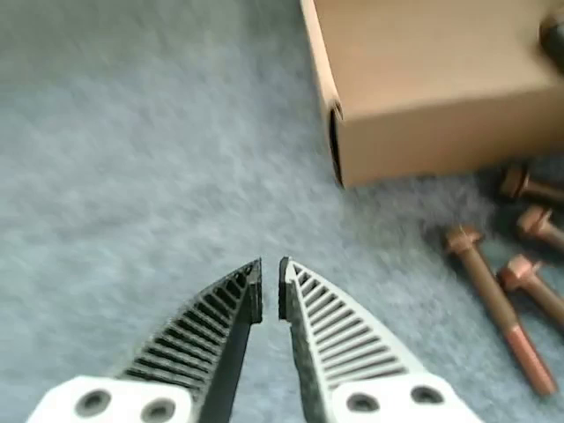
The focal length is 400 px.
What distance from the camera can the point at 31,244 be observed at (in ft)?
0.78

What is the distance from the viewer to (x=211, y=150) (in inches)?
9.55

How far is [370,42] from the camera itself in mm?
250

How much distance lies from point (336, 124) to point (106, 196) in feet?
0.51

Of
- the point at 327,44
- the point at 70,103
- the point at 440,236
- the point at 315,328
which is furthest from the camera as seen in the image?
the point at 70,103

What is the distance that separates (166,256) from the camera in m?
0.22

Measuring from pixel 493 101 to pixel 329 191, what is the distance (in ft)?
0.29

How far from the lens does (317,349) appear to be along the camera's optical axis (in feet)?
0.29

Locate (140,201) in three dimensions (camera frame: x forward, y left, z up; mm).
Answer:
(237, 84, 6)

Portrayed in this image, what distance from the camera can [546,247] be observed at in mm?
182

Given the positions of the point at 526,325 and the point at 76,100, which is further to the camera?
the point at 76,100

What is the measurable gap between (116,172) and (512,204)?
0.22 metres

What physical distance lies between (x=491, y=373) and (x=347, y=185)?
0.10m

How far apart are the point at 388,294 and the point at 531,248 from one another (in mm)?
69

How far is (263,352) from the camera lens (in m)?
0.19

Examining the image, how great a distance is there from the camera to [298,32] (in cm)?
27.1

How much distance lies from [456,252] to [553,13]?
147 millimetres

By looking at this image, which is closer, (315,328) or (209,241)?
(315,328)

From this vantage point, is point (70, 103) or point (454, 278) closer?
point (454, 278)

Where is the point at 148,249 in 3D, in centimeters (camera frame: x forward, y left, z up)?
(22.2, 7.5, -2.2)

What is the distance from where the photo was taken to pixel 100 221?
236 mm

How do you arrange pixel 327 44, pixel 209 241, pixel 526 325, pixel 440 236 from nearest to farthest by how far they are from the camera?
1. pixel 526 325
2. pixel 440 236
3. pixel 209 241
4. pixel 327 44

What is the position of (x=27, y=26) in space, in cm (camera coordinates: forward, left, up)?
(33.3, 21.4, 15.5)
